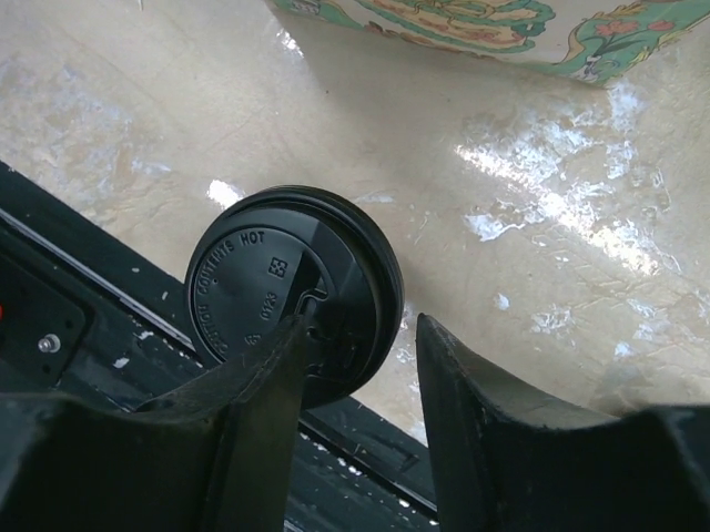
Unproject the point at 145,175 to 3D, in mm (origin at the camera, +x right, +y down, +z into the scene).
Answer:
(-146, -65, 290)

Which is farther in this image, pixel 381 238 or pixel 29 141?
pixel 29 141

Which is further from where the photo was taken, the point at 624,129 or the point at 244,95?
the point at 244,95

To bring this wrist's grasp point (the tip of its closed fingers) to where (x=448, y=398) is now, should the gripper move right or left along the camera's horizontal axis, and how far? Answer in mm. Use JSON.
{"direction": "right", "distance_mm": 19}

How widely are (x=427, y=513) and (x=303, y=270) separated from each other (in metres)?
0.224

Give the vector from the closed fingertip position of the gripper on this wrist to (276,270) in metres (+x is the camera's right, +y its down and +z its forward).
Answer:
(-0.031, -0.019, 0.012)

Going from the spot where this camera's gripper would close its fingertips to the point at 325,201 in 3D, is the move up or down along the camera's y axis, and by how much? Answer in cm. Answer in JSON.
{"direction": "up", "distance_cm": 4.4}

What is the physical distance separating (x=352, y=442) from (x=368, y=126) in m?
0.208

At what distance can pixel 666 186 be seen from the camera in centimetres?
24.6

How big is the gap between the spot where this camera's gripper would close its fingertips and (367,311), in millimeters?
10

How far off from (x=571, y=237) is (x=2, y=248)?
1.264ft

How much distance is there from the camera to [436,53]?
253 millimetres

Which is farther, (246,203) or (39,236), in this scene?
(39,236)

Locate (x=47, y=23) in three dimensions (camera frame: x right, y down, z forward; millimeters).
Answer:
(-208, -164, 284)

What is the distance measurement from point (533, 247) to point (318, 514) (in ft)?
0.760

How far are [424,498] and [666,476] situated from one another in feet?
0.985

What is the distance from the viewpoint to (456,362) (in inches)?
3.88

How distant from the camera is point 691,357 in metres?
0.258

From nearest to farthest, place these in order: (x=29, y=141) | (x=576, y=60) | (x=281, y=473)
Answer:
(x=281, y=473)
(x=576, y=60)
(x=29, y=141)

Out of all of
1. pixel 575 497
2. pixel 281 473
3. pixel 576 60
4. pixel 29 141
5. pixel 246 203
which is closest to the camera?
pixel 575 497

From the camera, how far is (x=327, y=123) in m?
0.268

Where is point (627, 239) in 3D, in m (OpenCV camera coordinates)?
(0.154, -0.019, 0.253)

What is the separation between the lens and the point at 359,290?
15.7 cm

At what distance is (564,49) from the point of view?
0.195 meters

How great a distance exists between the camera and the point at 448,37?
21.7cm

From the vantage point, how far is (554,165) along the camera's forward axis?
9.97 inches

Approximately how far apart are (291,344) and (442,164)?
0.180 metres
